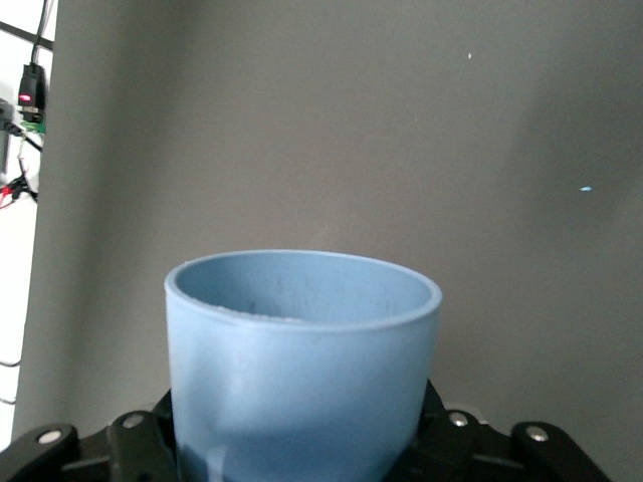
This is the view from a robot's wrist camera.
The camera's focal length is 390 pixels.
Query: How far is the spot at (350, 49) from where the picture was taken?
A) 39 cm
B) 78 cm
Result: A
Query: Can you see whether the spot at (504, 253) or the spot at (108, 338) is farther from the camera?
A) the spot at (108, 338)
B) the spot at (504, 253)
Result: A
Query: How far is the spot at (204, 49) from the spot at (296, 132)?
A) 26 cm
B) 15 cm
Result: B
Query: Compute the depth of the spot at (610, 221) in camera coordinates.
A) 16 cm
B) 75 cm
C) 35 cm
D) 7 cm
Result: C
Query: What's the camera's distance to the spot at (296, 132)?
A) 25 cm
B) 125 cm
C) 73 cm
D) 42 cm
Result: D
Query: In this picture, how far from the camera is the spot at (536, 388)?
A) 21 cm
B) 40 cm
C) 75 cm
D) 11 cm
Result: B
